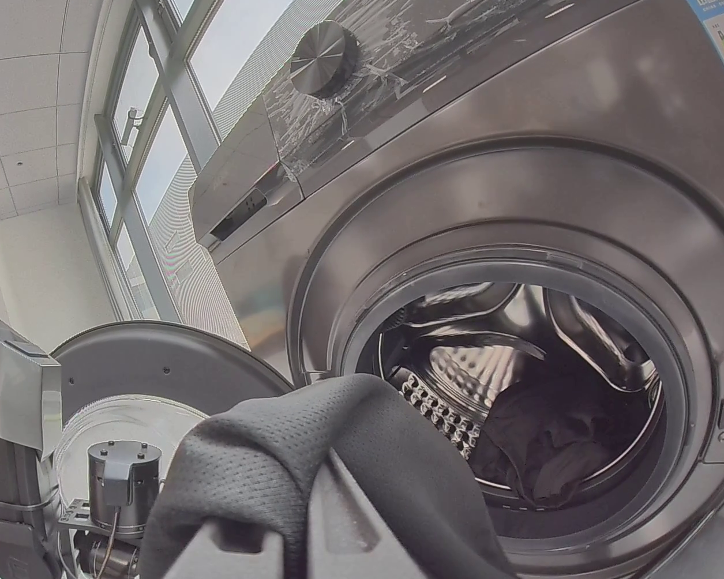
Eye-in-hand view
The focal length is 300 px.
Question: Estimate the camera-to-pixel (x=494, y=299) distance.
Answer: 48.0 centimeters

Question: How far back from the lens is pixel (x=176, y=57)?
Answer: 114.1 centimeters

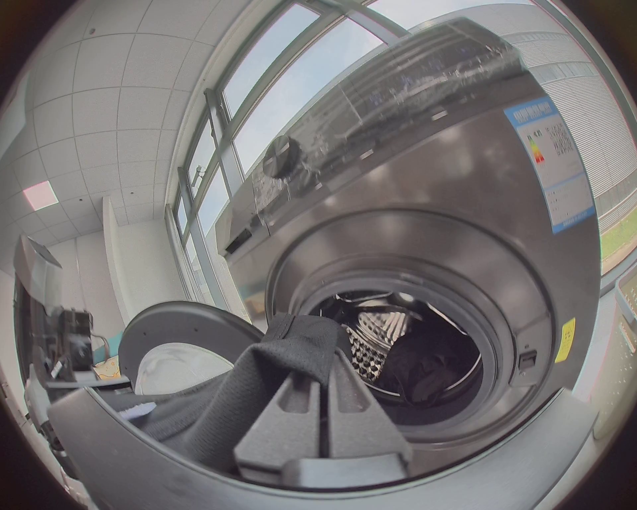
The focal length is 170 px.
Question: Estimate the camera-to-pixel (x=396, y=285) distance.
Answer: 16.8 centimeters

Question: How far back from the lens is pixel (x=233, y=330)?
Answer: 28.5 centimeters

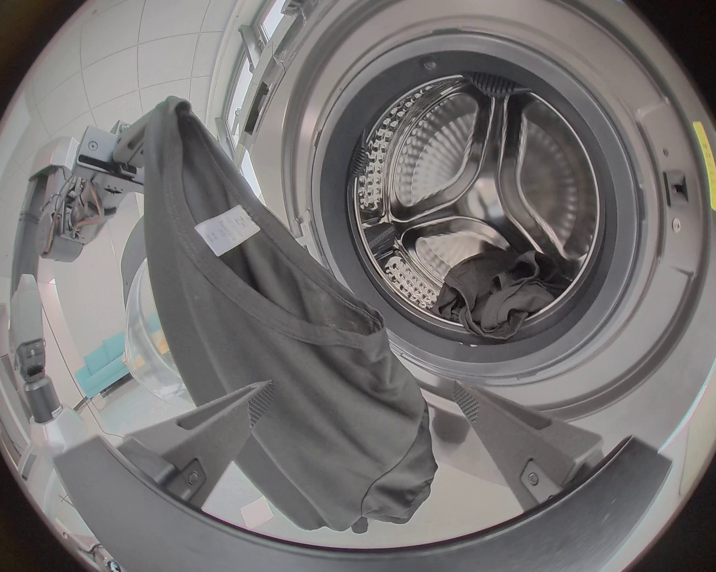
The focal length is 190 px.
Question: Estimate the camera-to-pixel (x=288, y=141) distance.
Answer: 22.2 centimeters

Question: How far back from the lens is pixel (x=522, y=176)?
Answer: 25.3 centimeters

